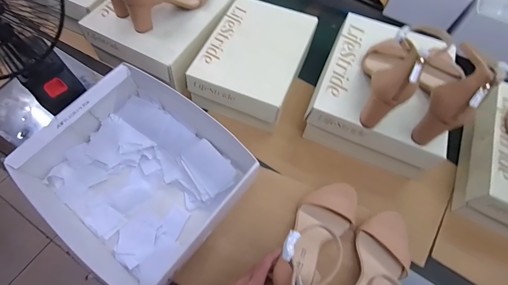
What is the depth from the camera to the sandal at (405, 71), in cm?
48.9
